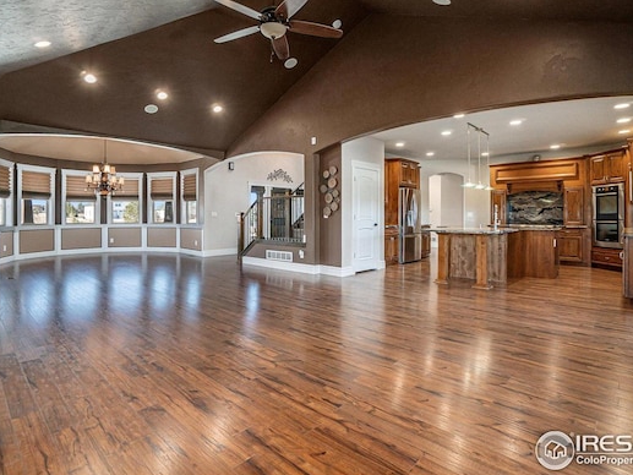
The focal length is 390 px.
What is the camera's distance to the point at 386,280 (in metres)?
6.63

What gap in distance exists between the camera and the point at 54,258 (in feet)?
30.6

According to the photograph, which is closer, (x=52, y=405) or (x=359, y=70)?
(x=52, y=405)

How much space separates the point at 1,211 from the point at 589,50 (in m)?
11.3

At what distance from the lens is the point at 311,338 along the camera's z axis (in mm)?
3452

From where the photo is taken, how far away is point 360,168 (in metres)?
7.59

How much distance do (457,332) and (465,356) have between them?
667 millimetres

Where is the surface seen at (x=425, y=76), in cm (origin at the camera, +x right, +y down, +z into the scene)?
(150, -225, 546)

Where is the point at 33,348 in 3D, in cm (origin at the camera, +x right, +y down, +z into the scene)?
(-231, 90, 304)

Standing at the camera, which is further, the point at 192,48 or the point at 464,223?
the point at 464,223

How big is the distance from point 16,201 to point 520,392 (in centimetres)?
1091

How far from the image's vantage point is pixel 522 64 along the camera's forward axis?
458cm

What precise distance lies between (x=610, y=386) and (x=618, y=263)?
22.1 ft

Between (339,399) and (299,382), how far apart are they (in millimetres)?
334

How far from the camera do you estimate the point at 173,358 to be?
9.53 ft

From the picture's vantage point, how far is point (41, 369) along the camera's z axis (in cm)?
262

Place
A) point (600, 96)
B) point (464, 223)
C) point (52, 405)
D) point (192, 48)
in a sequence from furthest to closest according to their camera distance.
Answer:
point (464, 223) → point (192, 48) → point (600, 96) → point (52, 405)

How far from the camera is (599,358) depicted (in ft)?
10.1

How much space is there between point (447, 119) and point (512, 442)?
547 centimetres

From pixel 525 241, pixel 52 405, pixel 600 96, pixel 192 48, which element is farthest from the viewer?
pixel 525 241

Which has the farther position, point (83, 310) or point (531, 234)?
point (531, 234)

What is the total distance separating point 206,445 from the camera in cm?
180

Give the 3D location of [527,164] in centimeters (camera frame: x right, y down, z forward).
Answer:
(493, -172, 941)
